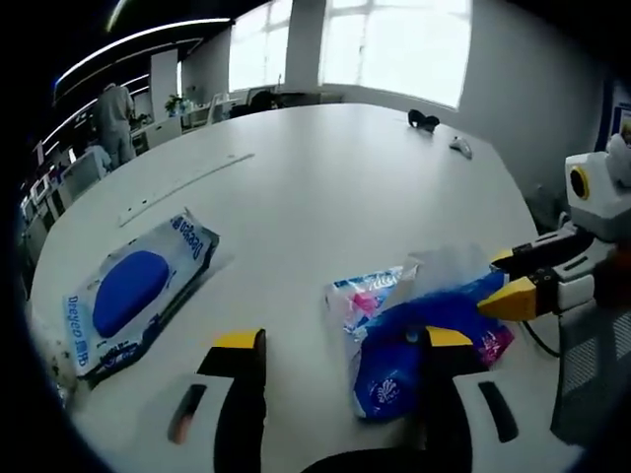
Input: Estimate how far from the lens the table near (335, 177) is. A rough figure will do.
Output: 30 cm.
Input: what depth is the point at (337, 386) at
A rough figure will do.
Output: 11 cm.
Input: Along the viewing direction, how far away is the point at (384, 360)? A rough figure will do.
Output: 9 cm.
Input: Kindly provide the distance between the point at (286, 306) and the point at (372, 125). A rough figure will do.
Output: 72 cm.
